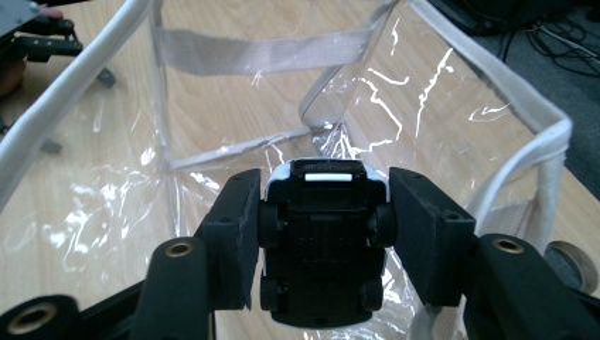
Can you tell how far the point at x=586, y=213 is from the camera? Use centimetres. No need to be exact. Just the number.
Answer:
31
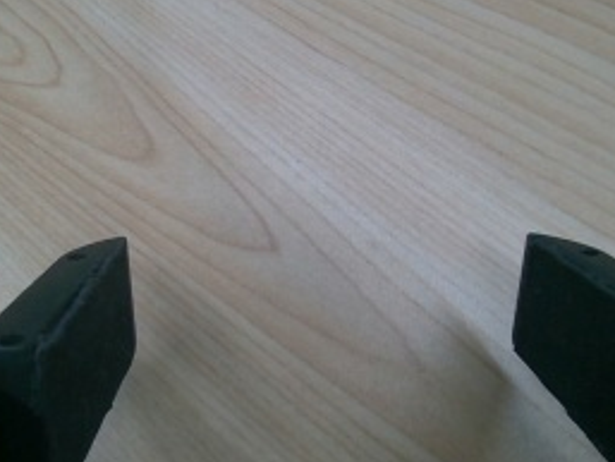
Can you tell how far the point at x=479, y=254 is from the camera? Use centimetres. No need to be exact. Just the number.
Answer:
12
